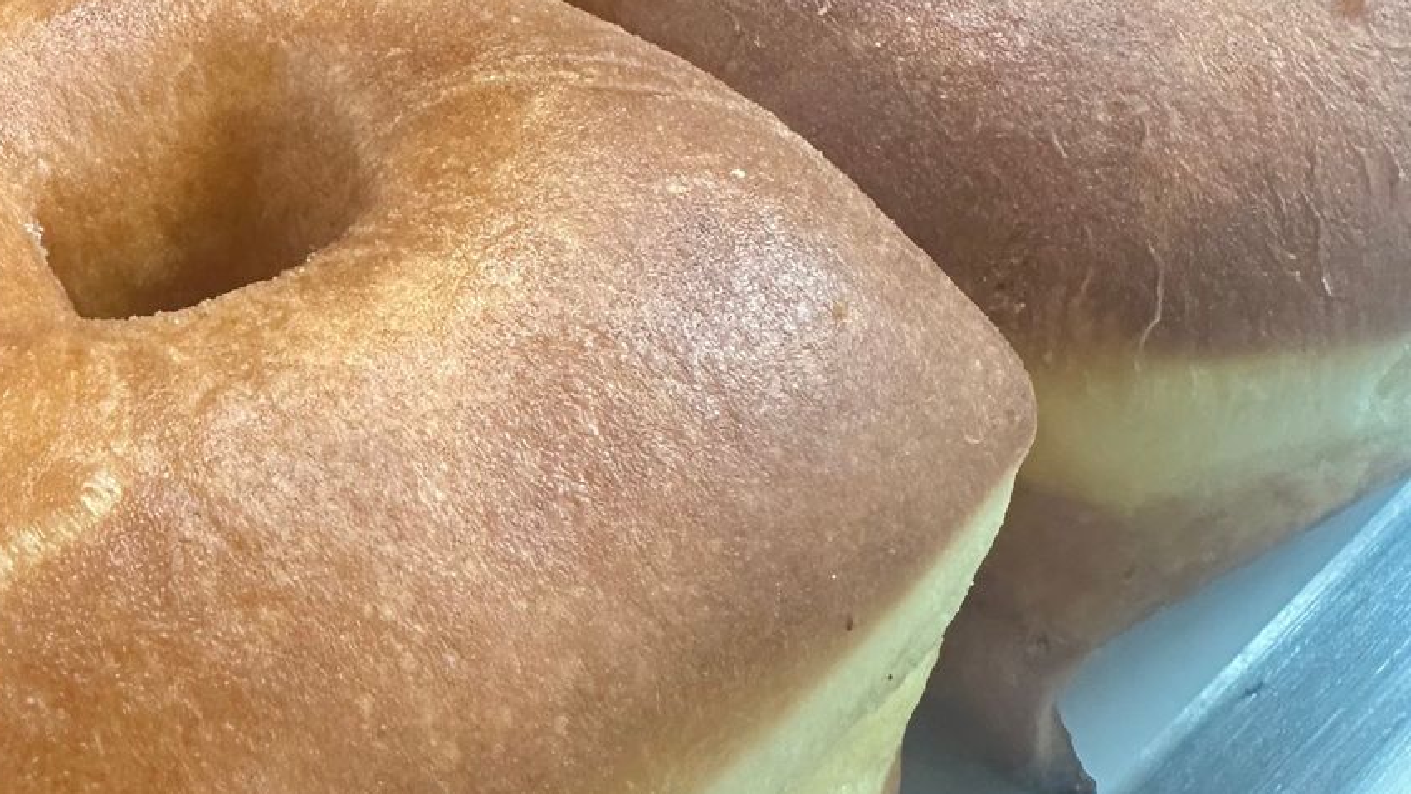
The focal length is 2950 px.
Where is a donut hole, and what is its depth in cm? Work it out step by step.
Pixel: (206, 216)
Opposite edges: (55, 274), (356, 155)
Apparent span = √((356 − 55)² + (274 − 155)²) = 324 px
True span ≈ 2.8 cm
Distance from the camera = focal length × true span ÷ apparent span = 2950 × 2.8 ÷ 324 = 25.5 cm
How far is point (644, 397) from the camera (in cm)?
22.8
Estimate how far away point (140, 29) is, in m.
0.26
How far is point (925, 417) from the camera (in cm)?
23.7
